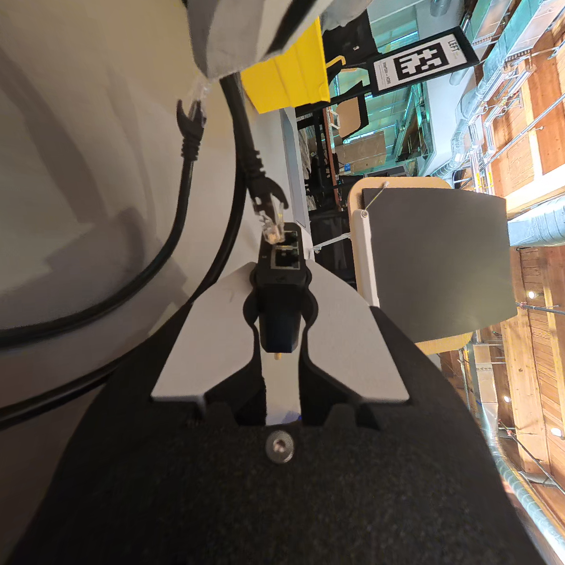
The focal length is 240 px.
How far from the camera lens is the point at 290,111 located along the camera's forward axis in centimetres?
59.3

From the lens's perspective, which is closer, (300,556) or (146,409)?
(300,556)

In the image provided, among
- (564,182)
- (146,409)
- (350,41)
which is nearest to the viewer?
(146,409)

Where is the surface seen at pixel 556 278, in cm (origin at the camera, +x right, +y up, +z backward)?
(357.3, 5.2, -308.6)

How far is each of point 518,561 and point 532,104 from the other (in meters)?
5.093

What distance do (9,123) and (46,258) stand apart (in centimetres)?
5.0

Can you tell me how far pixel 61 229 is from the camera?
9.9 cm

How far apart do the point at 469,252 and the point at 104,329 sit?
617mm

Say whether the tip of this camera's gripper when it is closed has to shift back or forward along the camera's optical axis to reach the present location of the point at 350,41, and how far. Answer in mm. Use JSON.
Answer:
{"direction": "forward", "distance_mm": 884}

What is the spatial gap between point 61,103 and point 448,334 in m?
0.568

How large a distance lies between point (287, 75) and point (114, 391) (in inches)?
14.15

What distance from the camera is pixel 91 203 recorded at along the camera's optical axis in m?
0.112

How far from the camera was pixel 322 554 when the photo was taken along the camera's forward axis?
3.7cm

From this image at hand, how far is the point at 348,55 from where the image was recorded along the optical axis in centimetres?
103.5

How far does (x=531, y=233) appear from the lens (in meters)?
2.584

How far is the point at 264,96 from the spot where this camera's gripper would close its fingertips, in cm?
29.5

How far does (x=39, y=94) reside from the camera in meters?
0.097

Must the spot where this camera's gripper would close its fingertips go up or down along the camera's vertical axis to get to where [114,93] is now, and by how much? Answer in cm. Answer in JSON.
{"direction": "up", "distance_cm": 9.4}

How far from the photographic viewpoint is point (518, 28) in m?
2.706

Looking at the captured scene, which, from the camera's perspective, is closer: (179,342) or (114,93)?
(179,342)

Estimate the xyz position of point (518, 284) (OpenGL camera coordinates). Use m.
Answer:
(4.164, -0.039, -4.180)

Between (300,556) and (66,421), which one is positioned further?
(66,421)

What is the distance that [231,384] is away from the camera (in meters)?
0.067

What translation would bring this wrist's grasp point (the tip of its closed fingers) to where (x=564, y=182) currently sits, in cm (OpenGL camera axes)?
(293.9, 103.6, -232.3)

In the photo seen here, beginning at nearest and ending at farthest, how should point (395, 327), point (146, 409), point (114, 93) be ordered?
1. point (146, 409)
2. point (395, 327)
3. point (114, 93)

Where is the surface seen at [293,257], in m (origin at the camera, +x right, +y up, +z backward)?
(0.005, 0.012, -0.110)

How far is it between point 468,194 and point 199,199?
566 mm
